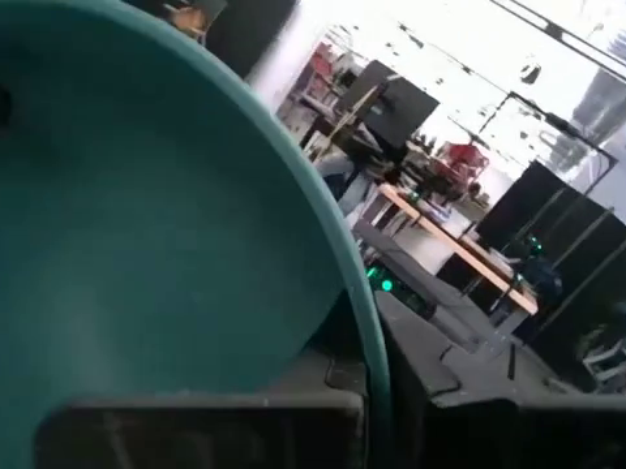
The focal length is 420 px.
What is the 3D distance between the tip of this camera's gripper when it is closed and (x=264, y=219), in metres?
0.039

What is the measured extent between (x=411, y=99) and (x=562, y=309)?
2.240m

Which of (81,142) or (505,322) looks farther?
(505,322)

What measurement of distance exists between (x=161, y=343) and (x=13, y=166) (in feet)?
0.234

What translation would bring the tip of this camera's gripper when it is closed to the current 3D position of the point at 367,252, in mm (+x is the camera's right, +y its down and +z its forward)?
(368, 104, 2854)

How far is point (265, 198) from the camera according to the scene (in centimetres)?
11.9

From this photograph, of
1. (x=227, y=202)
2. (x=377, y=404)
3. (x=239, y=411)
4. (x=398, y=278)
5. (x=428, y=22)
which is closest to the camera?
(x=239, y=411)

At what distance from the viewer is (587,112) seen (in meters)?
3.603

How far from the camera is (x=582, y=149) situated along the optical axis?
3.567 m

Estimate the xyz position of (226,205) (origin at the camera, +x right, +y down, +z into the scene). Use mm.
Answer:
(-26, -9, 126)

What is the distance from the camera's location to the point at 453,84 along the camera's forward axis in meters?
3.993

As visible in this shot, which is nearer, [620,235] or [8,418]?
[8,418]

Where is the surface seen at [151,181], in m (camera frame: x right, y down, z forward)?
(-0.049, -0.016, 0.130)

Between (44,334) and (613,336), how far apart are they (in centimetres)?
421.5

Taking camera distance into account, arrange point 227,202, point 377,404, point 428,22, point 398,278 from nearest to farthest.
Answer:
point 377,404
point 227,202
point 398,278
point 428,22

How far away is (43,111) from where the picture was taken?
0.409 feet

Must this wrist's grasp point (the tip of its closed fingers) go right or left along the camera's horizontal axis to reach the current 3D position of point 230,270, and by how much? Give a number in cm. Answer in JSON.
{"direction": "left", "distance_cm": 3.9}

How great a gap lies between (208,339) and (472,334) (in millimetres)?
3066

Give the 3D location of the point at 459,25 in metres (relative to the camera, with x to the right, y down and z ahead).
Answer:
(1.415, -2.018, 4.006)

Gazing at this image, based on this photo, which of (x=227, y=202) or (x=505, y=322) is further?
(x=505, y=322)

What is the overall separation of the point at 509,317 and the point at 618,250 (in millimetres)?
1424

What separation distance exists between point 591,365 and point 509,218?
140.1cm

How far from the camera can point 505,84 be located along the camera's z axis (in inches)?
150.99

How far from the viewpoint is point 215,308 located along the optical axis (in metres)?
0.131

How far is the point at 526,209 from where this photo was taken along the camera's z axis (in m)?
3.489

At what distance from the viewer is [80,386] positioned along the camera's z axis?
0.460 feet

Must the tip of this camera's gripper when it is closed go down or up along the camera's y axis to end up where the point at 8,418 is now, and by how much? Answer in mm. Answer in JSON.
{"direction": "down", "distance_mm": 40}
